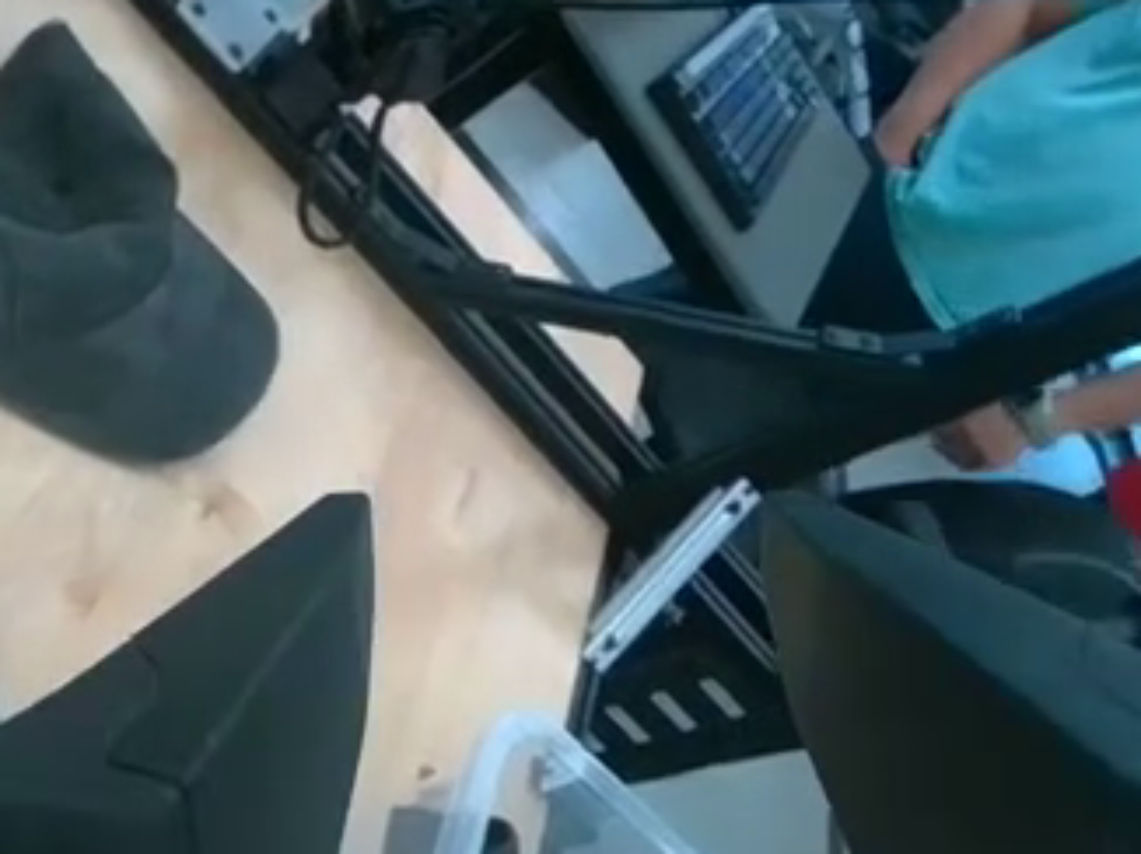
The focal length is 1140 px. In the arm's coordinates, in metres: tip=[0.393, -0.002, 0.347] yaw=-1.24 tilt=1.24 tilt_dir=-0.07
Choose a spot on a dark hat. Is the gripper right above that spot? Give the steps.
Dark hat: pixel (47, 278)
Spot straight below the gripper: left of the picture
Error right in the picture ≈ 0.057 m
Error up in the picture ≈ 0.250 m
Picture right, in the arm's axes = (cos(yaw), sin(yaw)) = (cos(-1.24), sin(-1.24)) = (0.325, -0.946)
Picture up, in the arm's axes = (-sin(yaw), cos(yaw)) = (0.946, 0.325)
Move = error right · picture right + error up · picture up = 0.057 · (0.325, -0.946) + 0.250 · (0.946, 0.325) = (0.255, 0.027) m
Target = tip + move = (0.393, -0.002) + (0.255, 0.027) = (0.648, 0.025) m
Length of the move = √(0.255² + 0.027²) = 0.256 m
Lined up (within 0.02 m)? 0.256 ≥ 0.02, so no
